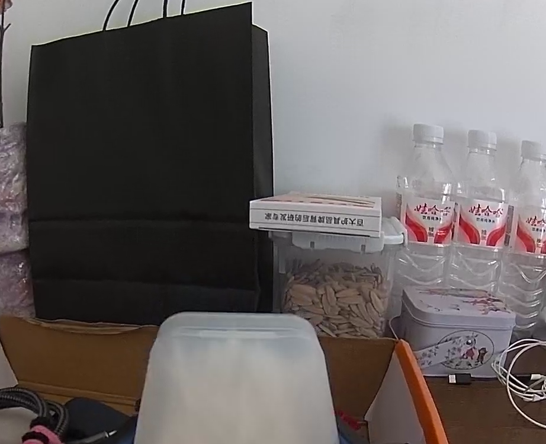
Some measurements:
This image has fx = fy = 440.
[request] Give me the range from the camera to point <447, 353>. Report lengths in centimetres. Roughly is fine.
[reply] Around 36 centimetres.
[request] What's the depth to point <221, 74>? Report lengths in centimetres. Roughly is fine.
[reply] Around 37 centimetres.
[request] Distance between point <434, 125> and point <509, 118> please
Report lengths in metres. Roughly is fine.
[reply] Around 0.09 metres.
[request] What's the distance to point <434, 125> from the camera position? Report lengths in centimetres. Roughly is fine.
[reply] Around 46 centimetres.
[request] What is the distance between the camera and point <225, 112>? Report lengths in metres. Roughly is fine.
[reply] Around 0.38 metres.
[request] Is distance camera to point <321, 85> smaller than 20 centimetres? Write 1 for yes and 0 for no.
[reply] 0
